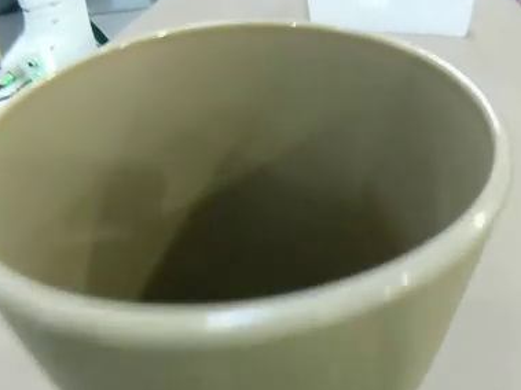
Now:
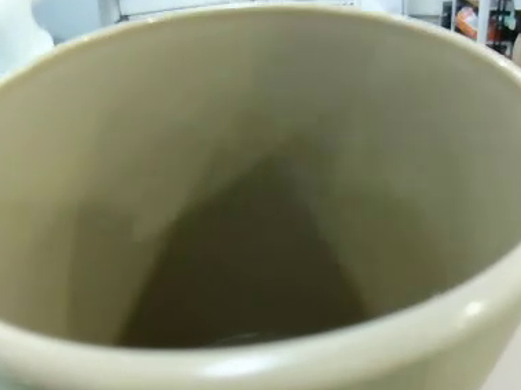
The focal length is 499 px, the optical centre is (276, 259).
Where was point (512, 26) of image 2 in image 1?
out of view
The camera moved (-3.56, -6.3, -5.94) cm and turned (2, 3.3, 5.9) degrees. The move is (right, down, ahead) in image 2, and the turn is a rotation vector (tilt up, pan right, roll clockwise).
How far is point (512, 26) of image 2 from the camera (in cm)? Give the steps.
Same point in image 1: out of view, so can't triangulate
Estimated depth: about 236.6 cm
